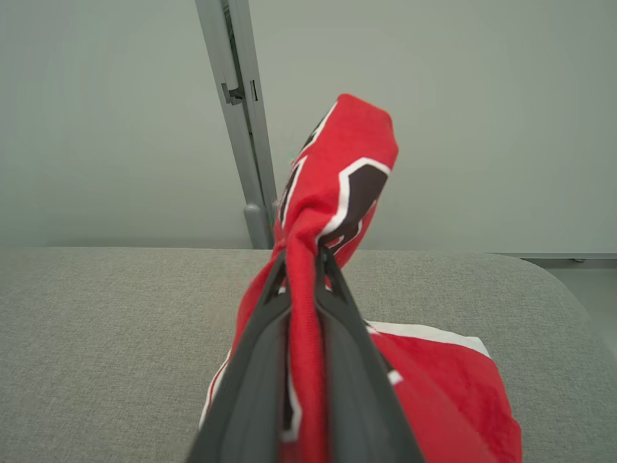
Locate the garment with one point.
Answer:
(355,136)

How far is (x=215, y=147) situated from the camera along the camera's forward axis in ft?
1.888

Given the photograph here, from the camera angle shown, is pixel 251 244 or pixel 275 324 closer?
pixel 275 324

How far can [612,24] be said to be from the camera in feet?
1.336

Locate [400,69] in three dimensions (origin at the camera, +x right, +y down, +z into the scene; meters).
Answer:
(0.137, -0.243, 0.475)

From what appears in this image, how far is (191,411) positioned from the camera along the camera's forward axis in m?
0.266

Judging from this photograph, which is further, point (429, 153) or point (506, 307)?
point (429, 153)

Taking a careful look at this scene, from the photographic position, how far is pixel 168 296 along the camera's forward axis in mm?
359

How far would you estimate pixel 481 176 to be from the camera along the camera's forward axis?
0.594 m

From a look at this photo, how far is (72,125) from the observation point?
540mm

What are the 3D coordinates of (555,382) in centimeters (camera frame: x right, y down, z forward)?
(22.7, 13.8, 29.2)

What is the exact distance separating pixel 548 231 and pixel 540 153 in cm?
21.7

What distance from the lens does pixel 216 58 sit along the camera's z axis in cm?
47.1

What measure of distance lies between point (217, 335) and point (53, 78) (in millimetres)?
512

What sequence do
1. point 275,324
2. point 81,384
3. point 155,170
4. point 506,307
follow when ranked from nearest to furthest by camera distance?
point 275,324 → point 81,384 → point 506,307 → point 155,170

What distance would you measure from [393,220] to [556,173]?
0.979ft

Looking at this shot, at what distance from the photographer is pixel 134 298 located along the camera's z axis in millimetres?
358

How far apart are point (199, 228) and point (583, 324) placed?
2.201ft
